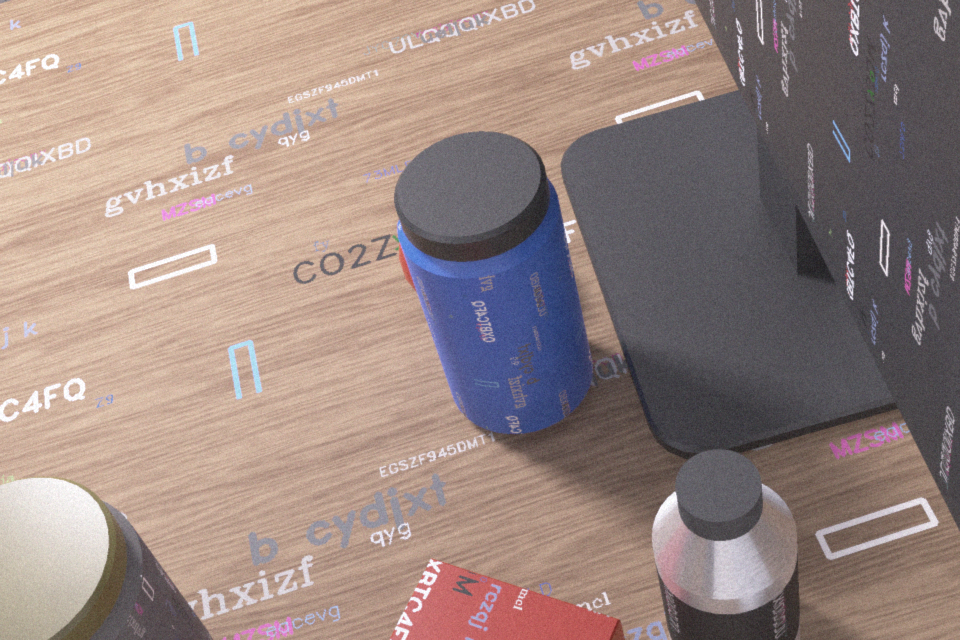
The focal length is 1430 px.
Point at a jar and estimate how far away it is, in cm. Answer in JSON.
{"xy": [495, 280], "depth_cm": 57.8}
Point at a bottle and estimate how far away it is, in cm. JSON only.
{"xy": [726, 554], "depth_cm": 50.3}
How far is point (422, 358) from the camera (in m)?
0.707
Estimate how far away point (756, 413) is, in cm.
63.8
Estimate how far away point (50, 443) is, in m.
0.718
